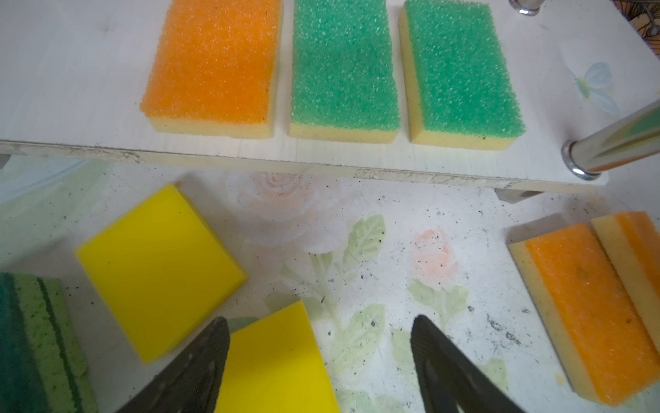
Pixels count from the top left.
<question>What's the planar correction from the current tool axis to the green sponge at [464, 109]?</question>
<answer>0.094 m to the right and 0.069 m up.</answer>
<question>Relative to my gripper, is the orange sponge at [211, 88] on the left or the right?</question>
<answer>left</answer>
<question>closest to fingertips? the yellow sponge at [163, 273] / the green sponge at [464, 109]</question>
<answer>yellow sponge</answer>
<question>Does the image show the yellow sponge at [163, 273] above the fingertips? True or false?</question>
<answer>True.</answer>
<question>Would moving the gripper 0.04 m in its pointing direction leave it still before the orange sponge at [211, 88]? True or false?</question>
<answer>True.</answer>
